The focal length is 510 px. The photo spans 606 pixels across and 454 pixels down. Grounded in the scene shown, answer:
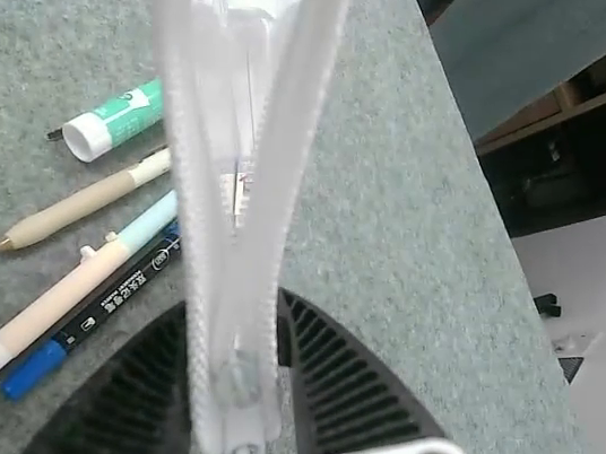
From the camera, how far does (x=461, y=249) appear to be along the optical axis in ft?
1.470

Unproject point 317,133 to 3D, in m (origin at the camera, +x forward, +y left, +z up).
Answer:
(0.361, -0.010, 0.065)

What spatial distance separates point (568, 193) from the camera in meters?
1.495

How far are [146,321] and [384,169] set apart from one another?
0.758 ft

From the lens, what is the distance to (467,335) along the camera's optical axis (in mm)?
420

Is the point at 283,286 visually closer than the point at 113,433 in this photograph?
No

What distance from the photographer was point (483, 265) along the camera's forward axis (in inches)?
18.26

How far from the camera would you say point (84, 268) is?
22.2cm

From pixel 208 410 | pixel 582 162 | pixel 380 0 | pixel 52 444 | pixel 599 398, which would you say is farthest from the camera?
pixel 582 162

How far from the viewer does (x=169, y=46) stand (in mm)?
103

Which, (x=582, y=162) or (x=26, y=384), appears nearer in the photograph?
(x=26, y=384)

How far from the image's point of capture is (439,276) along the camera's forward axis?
1.366 feet

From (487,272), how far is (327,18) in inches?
16.02

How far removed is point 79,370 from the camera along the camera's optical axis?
21.7 cm

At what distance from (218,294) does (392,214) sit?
298 mm

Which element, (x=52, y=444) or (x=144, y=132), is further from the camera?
(x=144, y=132)

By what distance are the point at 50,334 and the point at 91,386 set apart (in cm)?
13.4

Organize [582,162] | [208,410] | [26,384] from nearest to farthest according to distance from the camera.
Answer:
[208,410] → [26,384] → [582,162]

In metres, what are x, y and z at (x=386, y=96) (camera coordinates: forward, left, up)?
(0.430, -0.068, 0.108)

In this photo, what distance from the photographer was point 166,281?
25.5 cm

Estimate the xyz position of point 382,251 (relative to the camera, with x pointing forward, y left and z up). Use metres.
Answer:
(0.377, -0.058, -0.018)

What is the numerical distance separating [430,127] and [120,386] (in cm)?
41.5

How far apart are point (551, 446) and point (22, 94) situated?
48.7 cm
